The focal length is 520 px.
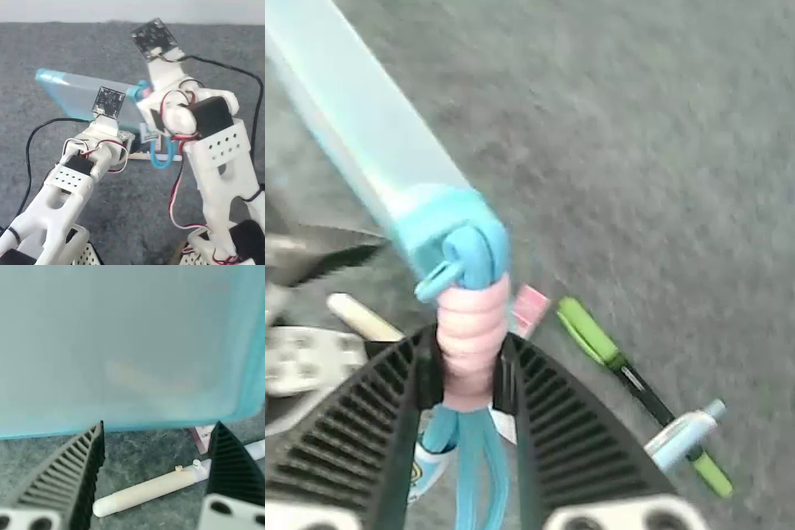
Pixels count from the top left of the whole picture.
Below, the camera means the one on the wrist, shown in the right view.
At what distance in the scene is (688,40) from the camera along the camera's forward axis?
37.9 centimetres

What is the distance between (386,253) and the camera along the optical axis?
310 millimetres

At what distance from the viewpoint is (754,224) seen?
351 mm

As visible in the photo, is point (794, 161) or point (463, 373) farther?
point (794, 161)

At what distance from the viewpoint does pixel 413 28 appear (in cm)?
34.5

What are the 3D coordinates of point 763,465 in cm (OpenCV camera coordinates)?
(13.6, 11.7, 31.7)

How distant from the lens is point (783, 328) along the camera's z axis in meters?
0.336

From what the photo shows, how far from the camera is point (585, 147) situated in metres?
0.348

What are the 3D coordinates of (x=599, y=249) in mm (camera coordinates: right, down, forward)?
(44, -10, 331)

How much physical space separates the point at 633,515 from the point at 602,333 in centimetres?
23.7

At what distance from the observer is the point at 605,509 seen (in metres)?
0.077

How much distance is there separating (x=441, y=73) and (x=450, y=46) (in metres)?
0.021

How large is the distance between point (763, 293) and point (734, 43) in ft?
0.598

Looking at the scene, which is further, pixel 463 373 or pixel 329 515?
pixel 463 373

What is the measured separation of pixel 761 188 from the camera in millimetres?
359

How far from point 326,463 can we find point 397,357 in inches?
1.35
